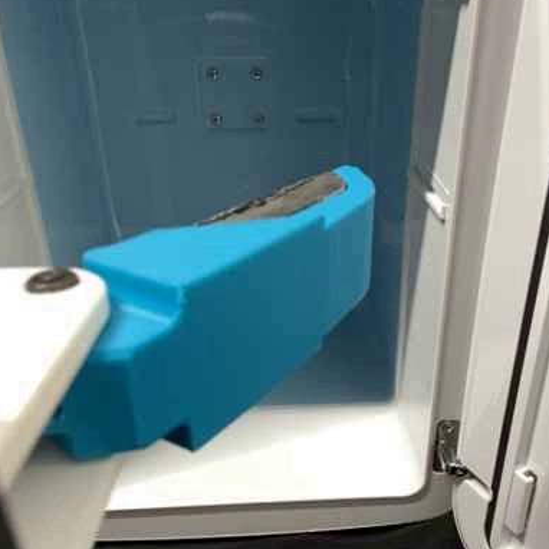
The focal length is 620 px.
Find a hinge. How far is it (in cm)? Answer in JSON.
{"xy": [447, 462], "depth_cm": 32.8}
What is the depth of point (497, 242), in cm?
26.2
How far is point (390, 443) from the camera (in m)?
0.38
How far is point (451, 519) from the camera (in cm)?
35.6
